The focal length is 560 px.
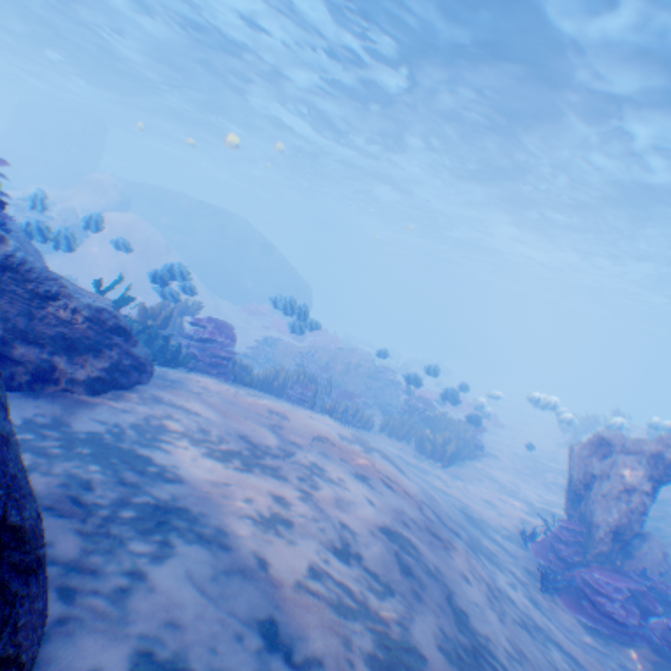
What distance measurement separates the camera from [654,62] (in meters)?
15.8

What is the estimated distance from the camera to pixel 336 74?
23863mm

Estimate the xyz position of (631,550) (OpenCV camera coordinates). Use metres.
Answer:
(5.29, 3.79, 10.62)

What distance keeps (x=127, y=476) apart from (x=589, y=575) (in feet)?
25.0

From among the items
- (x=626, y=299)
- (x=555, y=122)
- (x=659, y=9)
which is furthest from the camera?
(x=626, y=299)

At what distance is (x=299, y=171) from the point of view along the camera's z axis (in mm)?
47841

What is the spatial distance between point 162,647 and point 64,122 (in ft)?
159

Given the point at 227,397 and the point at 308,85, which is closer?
the point at 227,397

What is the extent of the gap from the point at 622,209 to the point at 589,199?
1860 millimetres

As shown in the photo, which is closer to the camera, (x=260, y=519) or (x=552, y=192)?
(x=260, y=519)

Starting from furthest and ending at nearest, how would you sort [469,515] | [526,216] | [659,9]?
1. [526,216]
2. [659,9]
3. [469,515]

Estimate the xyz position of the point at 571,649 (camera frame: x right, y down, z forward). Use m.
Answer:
(2.95, 3.88, 7.50)

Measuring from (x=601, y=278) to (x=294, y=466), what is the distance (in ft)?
176

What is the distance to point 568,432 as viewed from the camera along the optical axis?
26.9 meters

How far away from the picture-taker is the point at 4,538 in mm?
2245

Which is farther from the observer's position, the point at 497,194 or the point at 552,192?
the point at 497,194

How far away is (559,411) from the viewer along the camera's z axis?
70.5ft

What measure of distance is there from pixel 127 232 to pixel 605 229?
2851cm

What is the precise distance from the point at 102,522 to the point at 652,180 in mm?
27330

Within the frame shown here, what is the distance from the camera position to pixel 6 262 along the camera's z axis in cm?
572

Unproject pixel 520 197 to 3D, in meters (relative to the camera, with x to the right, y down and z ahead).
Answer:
(11.35, -8.60, 34.19)

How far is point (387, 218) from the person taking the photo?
5802cm

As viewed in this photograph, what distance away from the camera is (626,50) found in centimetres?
1558
